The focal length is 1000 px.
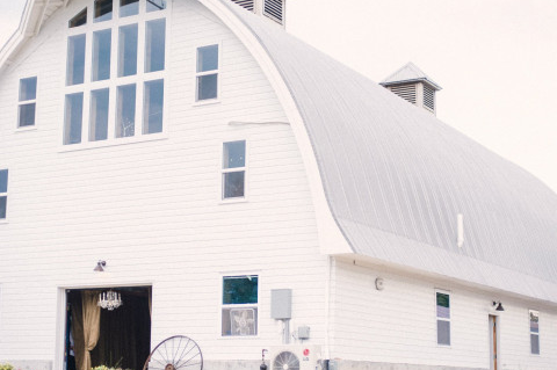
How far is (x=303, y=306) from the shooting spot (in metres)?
21.2

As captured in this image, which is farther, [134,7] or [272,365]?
[134,7]

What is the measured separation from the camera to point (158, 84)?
24400mm

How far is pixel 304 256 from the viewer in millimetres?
21378

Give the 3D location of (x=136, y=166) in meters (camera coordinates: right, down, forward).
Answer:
(-3.42, -0.45, 24.02)

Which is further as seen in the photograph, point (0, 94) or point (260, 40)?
point (0, 94)

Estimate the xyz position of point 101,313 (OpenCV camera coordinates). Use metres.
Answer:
(-4.77, 3.47, 26.97)

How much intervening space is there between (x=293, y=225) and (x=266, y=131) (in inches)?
90.5

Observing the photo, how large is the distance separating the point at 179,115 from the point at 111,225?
10.2 ft

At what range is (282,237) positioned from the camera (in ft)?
71.4

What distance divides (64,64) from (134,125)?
2891 mm

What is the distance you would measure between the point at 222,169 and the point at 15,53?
7.29 metres

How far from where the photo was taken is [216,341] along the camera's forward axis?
868 inches

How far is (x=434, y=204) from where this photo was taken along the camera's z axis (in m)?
26.3

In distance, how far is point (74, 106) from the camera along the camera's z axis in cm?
2558

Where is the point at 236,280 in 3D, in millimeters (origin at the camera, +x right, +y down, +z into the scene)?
(-941, 2112, 22259)

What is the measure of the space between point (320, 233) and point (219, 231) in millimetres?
2940

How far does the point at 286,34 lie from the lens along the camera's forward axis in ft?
86.3

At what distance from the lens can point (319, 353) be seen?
20394 mm

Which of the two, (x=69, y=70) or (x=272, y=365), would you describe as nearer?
(x=272, y=365)

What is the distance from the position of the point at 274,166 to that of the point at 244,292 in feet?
9.41
